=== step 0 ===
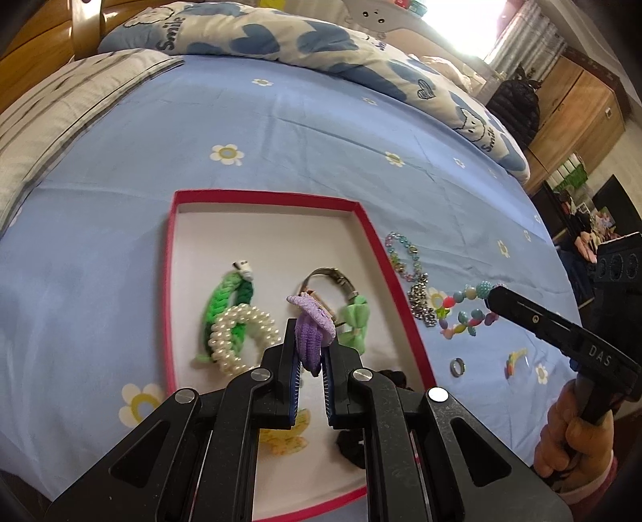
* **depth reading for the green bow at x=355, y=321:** 19.9 centimeters.
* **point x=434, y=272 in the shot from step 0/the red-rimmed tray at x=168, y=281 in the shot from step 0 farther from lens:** Point x=434, y=272 in the shot from step 0.
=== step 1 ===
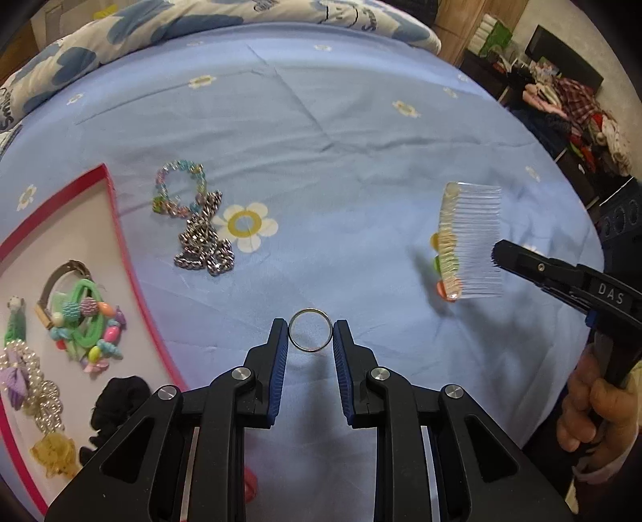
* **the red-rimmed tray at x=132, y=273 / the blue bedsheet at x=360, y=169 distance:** 22.4 centimeters.
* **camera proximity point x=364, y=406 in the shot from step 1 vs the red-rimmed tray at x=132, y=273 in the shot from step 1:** Point x=364, y=406 in the shot from step 1.
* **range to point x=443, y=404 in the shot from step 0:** 6.0 centimeters.
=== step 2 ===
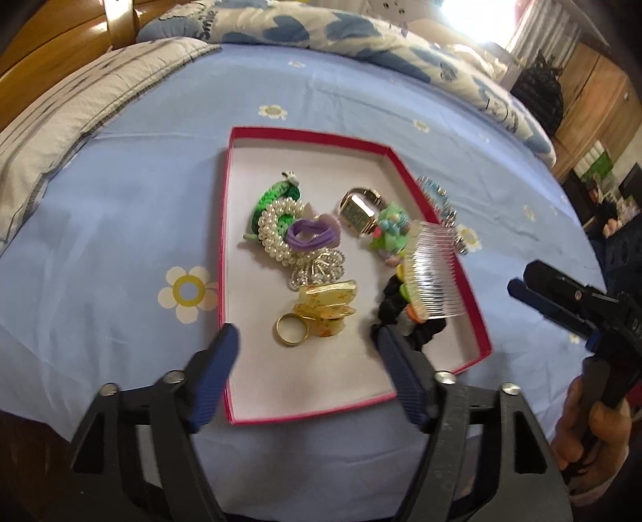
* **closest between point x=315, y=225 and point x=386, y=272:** Point x=315, y=225.
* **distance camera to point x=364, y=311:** 19.2 centimeters.
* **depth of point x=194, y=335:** 15.2 centimeters.
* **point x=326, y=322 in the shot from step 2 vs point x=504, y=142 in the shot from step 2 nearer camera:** Point x=326, y=322 in the shot from step 2.
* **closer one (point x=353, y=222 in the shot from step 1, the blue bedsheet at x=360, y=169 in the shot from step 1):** Point x=353, y=222 in the shot from step 1.
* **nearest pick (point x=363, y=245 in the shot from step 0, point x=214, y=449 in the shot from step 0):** Point x=214, y=449 in the shot from step 0.
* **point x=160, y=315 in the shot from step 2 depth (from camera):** 15.2 centimeters.
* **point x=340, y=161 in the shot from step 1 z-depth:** 23.3 centimeters.
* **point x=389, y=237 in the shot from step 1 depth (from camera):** 19.6 centimeters.
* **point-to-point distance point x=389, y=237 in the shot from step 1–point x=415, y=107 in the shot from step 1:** 31.5 centimeters.
